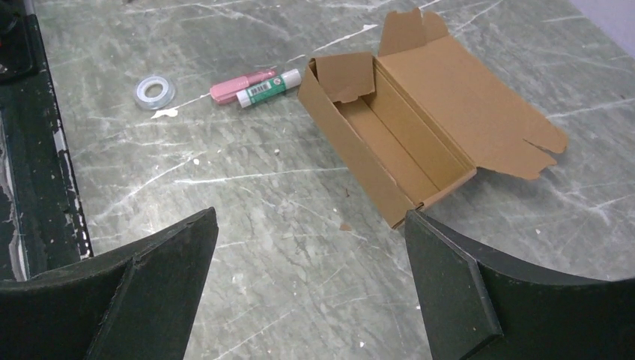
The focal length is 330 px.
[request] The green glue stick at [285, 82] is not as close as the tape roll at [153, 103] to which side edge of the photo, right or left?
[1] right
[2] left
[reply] [2]
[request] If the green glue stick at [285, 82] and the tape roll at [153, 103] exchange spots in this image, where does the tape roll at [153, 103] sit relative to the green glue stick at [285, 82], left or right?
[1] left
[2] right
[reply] [2]
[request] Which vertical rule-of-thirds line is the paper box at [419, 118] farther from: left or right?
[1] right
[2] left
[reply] [2]
